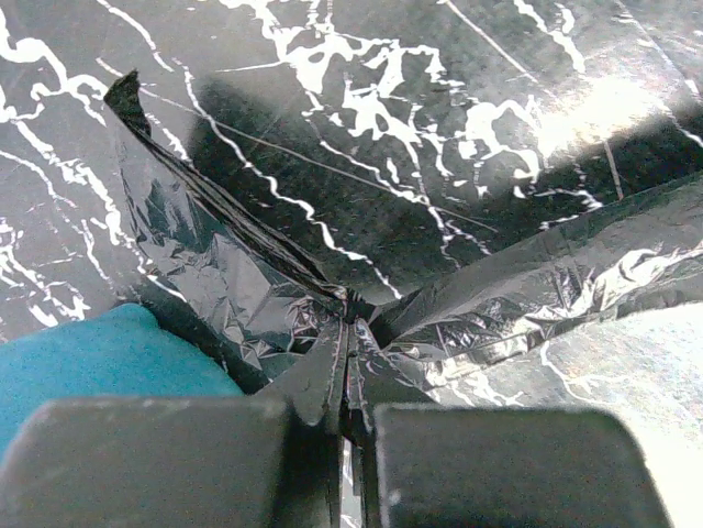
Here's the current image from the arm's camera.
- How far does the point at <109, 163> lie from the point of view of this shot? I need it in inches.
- 10.0 in
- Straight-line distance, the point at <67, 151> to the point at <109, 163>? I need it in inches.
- 1.2 in
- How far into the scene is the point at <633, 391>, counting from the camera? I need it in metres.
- 0.211 m
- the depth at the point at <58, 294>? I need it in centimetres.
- 30.8 cm
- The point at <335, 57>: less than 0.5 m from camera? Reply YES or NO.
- YES
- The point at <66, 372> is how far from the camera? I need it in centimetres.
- 20.4 cm
